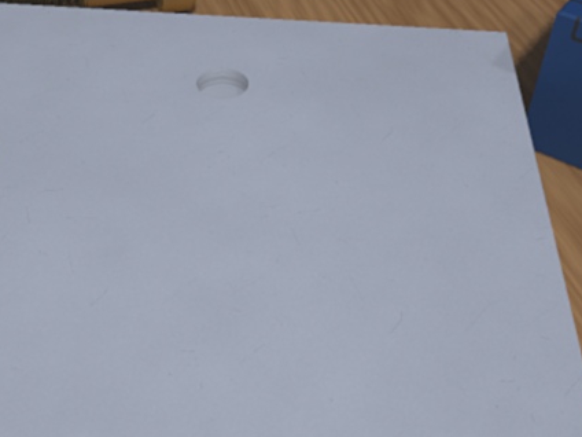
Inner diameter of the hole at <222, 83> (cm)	1.6
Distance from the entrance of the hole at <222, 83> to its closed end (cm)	0.6
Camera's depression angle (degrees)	44
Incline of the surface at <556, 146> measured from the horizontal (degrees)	90
